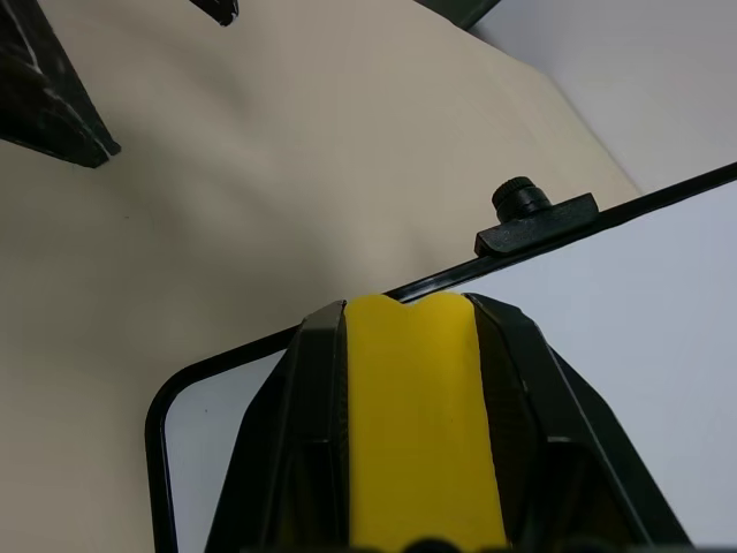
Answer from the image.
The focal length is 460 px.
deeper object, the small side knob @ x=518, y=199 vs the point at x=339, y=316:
small side knob @ x=518, y=199
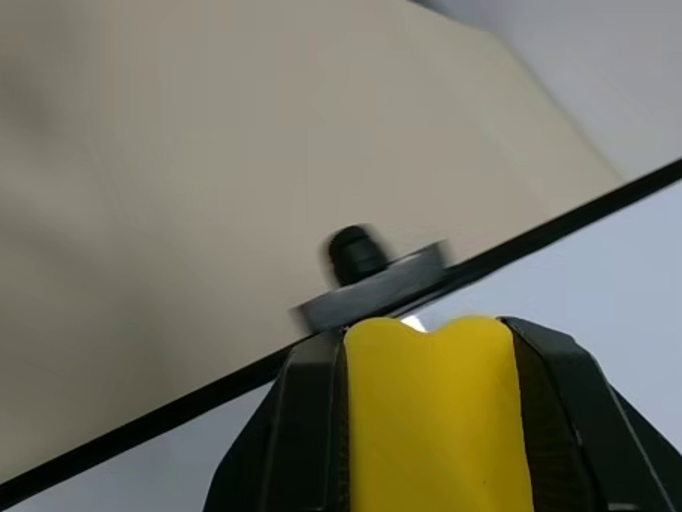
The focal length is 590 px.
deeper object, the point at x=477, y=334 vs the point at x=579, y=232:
point at x=579, y=232
